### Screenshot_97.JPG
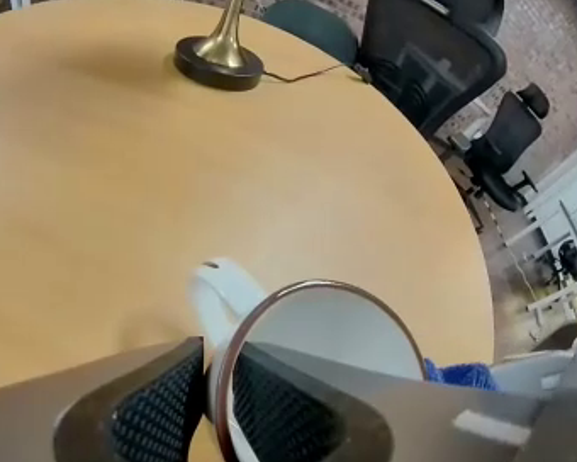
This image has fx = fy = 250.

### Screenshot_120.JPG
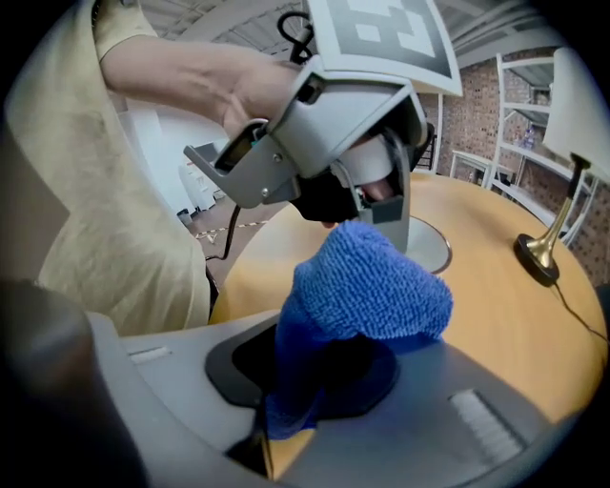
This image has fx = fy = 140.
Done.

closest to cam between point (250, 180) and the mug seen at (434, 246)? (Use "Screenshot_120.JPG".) Point (250, 180) is in front.
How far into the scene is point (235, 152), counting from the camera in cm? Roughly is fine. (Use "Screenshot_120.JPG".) Roughly 8 cm from the viewpoint.
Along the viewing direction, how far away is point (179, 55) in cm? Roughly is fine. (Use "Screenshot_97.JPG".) 27 cm.
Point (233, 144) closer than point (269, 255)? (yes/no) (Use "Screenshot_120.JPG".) yes
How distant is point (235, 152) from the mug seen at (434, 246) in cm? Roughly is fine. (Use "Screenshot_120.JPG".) About 28 cm.
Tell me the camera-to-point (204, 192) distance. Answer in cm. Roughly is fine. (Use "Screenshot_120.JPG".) About 273 cm from the camera.
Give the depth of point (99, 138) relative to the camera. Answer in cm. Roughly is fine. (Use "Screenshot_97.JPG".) Approximately 18 cm.
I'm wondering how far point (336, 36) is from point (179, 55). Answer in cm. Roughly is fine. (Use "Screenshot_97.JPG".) My estimate is 87 cm.
